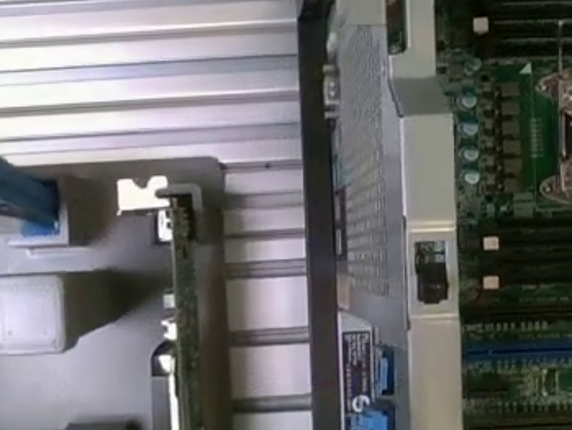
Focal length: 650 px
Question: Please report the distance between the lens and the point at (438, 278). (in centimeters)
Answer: roughly 20.8 centimeters

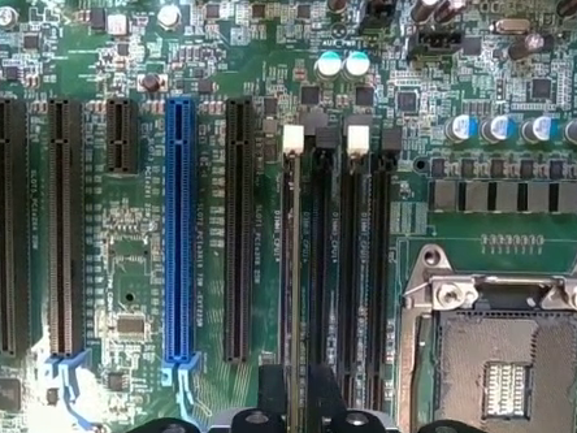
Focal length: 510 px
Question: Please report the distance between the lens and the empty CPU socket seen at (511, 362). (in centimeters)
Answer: roughly 18.3 centimeters

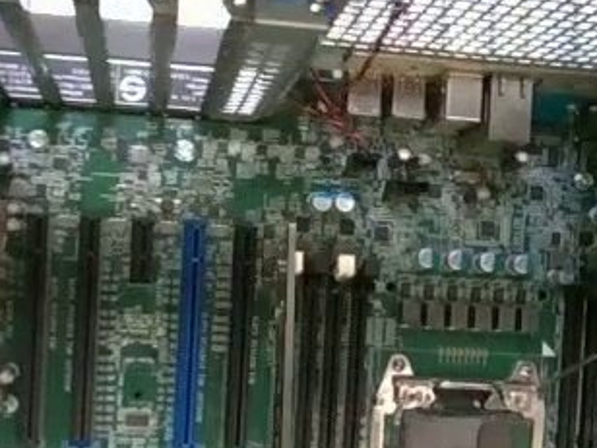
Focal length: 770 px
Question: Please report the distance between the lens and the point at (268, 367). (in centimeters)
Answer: roughly 31.0 centimeters

